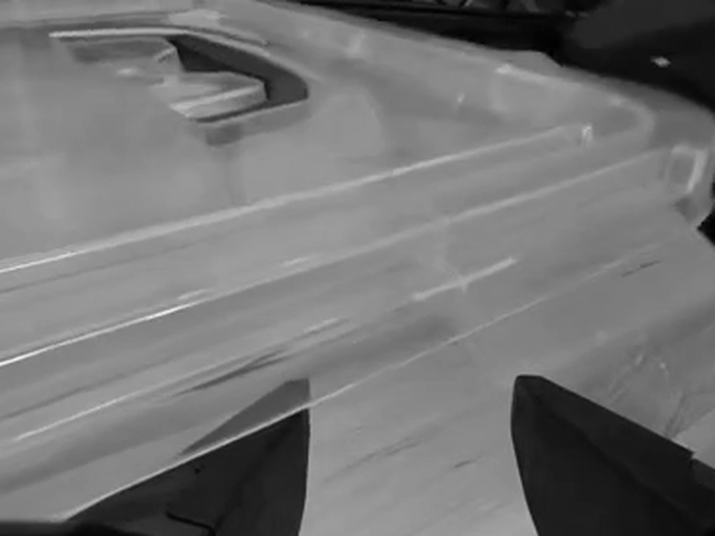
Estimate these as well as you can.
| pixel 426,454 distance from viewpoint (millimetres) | 190 |
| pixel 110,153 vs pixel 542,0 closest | pixel 110,153 |
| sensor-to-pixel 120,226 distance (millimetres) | 212 |
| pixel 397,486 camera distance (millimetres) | 178 |
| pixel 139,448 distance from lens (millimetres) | 160 |
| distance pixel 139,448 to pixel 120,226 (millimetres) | 84 |
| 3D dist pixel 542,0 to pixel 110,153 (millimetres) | 2547 |
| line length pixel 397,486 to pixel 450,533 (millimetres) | 19 |
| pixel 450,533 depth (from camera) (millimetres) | 172 |
